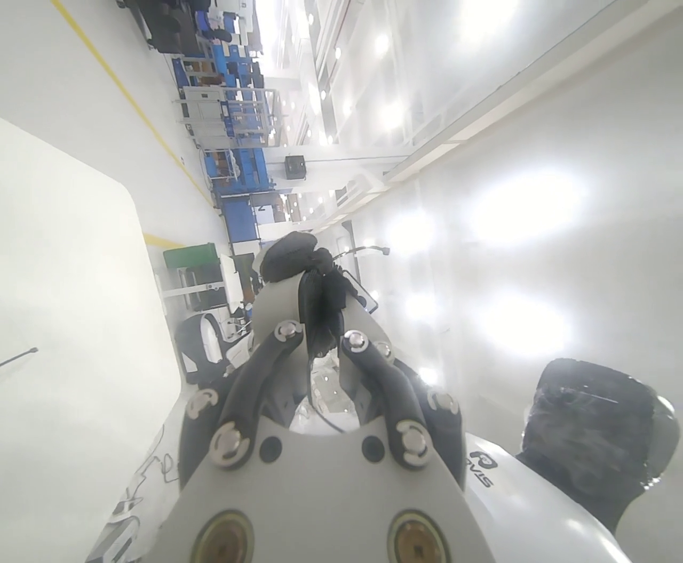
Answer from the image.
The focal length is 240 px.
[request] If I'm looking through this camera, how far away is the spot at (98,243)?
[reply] By my estimate, the spot at (98,243) is 47.2 cm from the camera.
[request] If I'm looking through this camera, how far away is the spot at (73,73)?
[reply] By my estimate, the spot at (73,73) is 159.8 cm from the camera.
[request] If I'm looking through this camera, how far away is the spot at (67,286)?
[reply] By my estimate, the spot at (67,286) is 37.9 cm from the camera.
